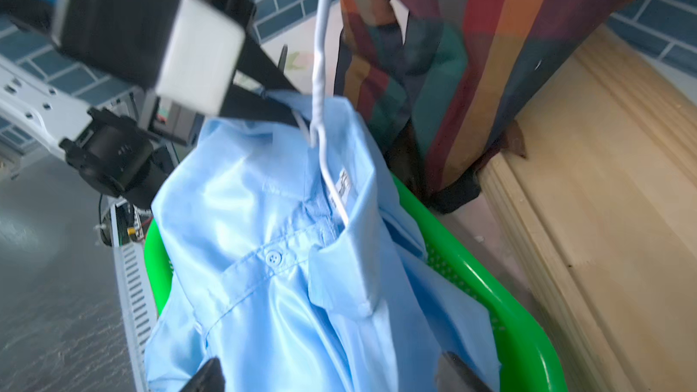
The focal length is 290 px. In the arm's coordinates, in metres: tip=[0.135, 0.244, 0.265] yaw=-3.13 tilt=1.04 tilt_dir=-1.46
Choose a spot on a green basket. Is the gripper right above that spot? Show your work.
Green basket: at (534, 388)
Where the gripper would land: (352, 382)
Offset right in the picture: about 0.128 m
Offset up in the picture: about 0.000 m
Picture right, in the arm's axes = (cos(yaw), sin(yaw)) = (cos(-3.13), sin(-3.13)) = (-1.000, -0.012)
Picture up, in the arm's axes = (-sin(yaw), cos(yaw)) = (0.012, -1.000)
Move = offset right * picture right + offset up * picture up = 0.128 * (-1.000, -0.012) + 0.000 * (0.012, -1.000) = (-0.128, -0.002) m
Goal = tip + move = (0.135, 0.244) + (-0.128, -0.002) = (0.007, 0.242) m
Distance to move = sqrt((-0.128)^2 + (-0.002)^2) = 0.128 m
Lined up (within 0.02 m)? 0.128 >= 0.02, so no
